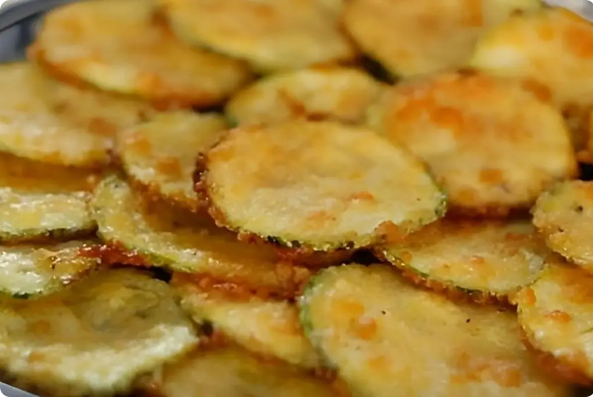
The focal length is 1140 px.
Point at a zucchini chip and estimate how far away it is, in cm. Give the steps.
Pixel: (317, 186)
Opposite edges: (196, 174), (444, 198)
Size in the image = sqrt((444 - 196)^2 + (198 - 174)^2) = 249 px
Real size: about 4.9 cm
Depth = focal length * real size / size in the image = 1140 * 4.9 / 249 = 22.4 cm
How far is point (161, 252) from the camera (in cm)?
21.8
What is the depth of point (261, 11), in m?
0.27
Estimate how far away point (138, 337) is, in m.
0.21
